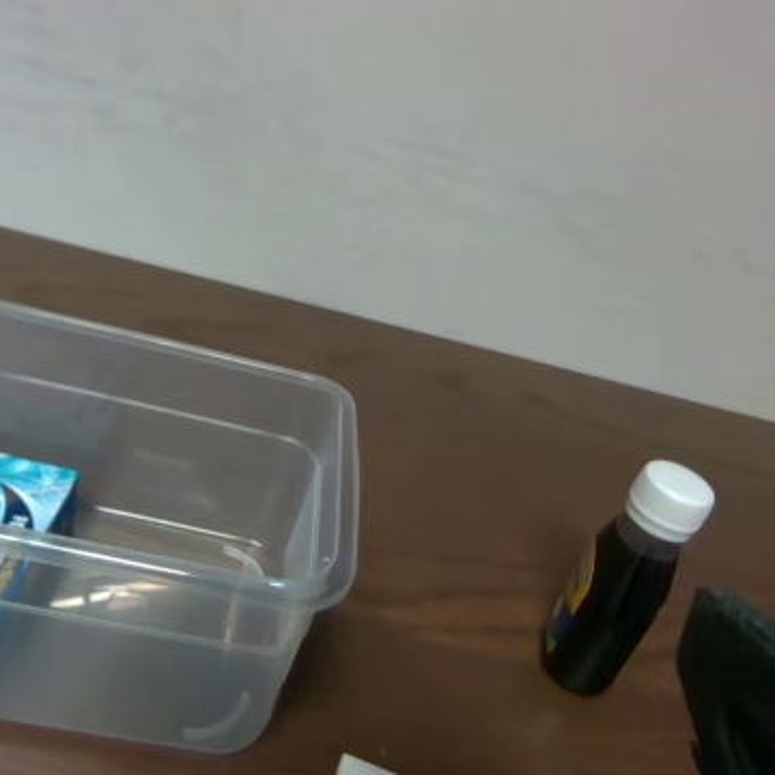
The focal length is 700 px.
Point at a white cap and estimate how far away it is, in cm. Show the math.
Pixel: (672, 494)
Edges: (648, 532), (690, 469)
Apparent size = sqrt((690 - 648)^2 + (532 - 469)^2) = 76 px
True size: about 3.2 cm
Distance from the camera = focal length * true size / apparent size = 700 * 3.2 / 76 = 29.5 cm
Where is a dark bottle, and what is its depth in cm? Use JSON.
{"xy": [606, 610], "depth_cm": 29.8}
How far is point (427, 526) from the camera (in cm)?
40.0
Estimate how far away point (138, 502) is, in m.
0.34
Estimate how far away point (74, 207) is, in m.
0.58
